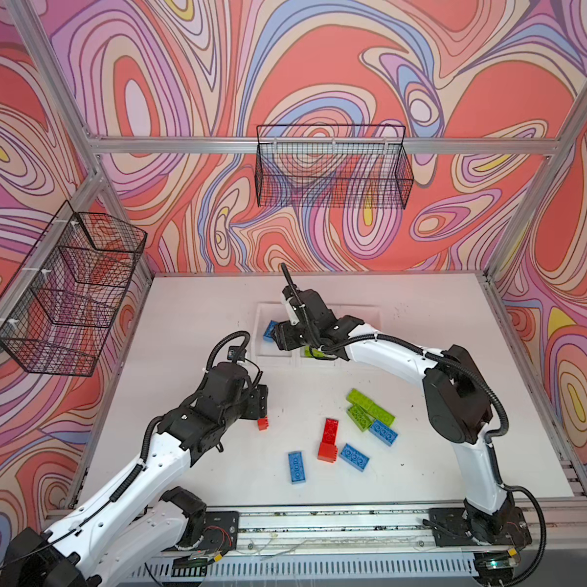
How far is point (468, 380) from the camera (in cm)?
55.7
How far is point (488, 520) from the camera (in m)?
0.646
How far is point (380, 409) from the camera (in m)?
0.921
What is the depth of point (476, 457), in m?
0.581
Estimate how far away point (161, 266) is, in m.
1.249
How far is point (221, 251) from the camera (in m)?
1.209
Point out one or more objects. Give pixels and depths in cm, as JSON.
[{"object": "green lego pile", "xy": [362, 420], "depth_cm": 88.8}, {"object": "blue lego", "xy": [359, 460], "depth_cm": 82.4}, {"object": "green lego long", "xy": [374, 411], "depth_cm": 92.0}, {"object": "blue lego under pile", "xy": [381, 431], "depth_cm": 87.1}, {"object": "blue lego", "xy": [297, 466], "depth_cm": 81.3}]
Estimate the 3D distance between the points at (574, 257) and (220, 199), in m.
0.964
